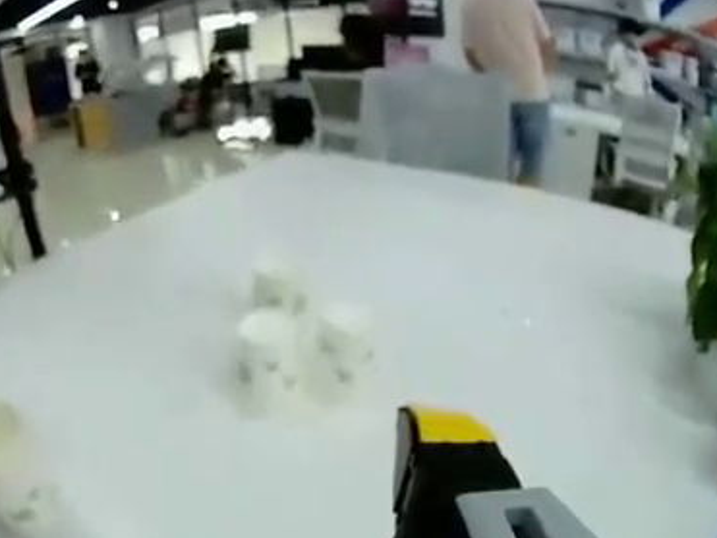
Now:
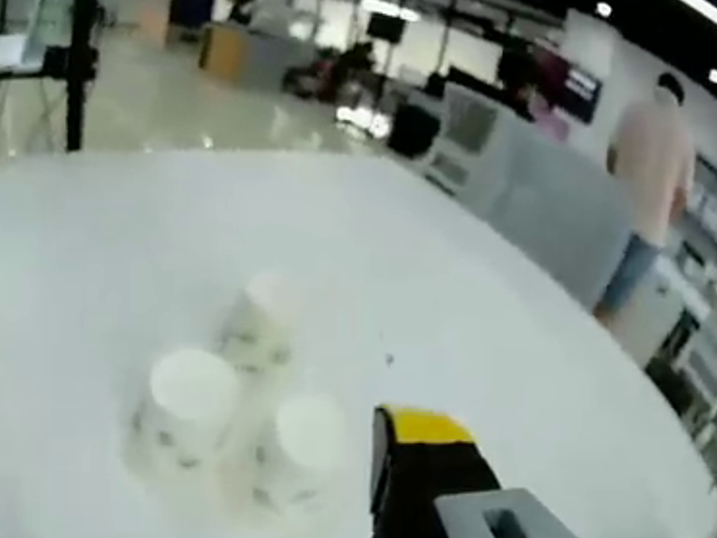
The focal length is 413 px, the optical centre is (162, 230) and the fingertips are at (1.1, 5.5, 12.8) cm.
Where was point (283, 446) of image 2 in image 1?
[339, 327]
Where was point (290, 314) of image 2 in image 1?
[293, 274]
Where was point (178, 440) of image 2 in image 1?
[279, 363]
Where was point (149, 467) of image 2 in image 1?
[266, 398]
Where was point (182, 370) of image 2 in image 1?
[257, 320]
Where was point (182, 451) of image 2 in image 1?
[284, 371]
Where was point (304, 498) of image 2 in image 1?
[369, 358]
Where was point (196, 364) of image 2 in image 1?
[262, 316]
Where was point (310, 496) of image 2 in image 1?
[372, 356]
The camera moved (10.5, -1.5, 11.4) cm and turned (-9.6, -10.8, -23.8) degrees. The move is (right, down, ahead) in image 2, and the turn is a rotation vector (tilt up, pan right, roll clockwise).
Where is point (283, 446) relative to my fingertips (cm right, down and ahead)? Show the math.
In image 1: (339, 327)
Lens distortion: noticeable, but triangulation still works here
Without the rotation = (339, 327) rotated by (9.6, 10.8, 23.8) degrees = (383, 346)
Shift in x = 383 − 283 = 100 px
Pixels from centre = 383 − 162 = 221 px
Depth = (focal length × move right − pixels from centre × move ahead) / shift = (413 × 10.5 − 221 × 11.4) / 100 = (4336.5 − 2519.4) / 100 = 1817.1 / 100 = 18.2 cm
Right of the camera ≈ 6.1 cm
Down from the camera ≈ 10.9 cm
Offset = (right, down, depth) − fingertips = (6.1, 10.9, 18.2) − (1.1, 5.5, 12.8) = (5.0, 5.4, 5.4) cm
Would closing now pinch that exact spot? no
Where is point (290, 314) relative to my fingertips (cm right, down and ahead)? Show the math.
In image 1: (293, 274)
Lens distortion: small
Without the rotation = (293, 274) rotated by (9.6, 10.8, 23.8) degrees = (363, 276)
Shift in x = 363 − 290 = 73 px
Pixels from centre = 363 − 162 = 201 px
Depth = (focal length × move right − pixels from centre × move ahead) / shift = (413 × 10.5 − 201 × 11.4) / 73 = (4336.5 − 2291.4) / 73 = 2045.1 / 73 = 28.0 cm
Right of the camera ≈ 9.2 cm
Down from the camera ≈ 6.0 cm
Offset = (right, down, depth) − fingertips = (9.2, 6.0, 28.0) − (1.1, 5.5, 12.8) = (8.1, 0.5, 15.2) cm
Would closing now pinch that exact spot? no
